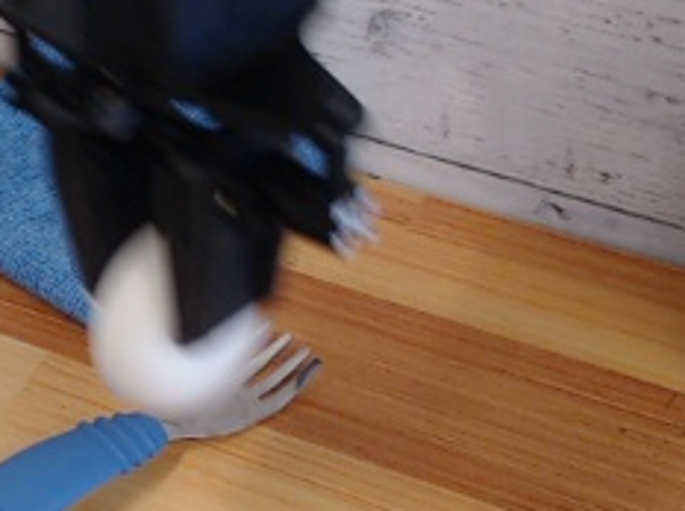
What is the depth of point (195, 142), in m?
0.375
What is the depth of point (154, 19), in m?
0.351
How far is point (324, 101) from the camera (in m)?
0.348
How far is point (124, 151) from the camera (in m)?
0.390
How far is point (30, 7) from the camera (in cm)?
39.2
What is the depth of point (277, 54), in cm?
36.5
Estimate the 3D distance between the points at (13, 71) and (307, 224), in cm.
8.9
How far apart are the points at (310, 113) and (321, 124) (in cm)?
0.5
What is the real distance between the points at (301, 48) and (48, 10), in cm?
5.9
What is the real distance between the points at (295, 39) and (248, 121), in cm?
3.0
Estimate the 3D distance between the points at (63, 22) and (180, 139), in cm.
3.7
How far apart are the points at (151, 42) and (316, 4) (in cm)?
4.4
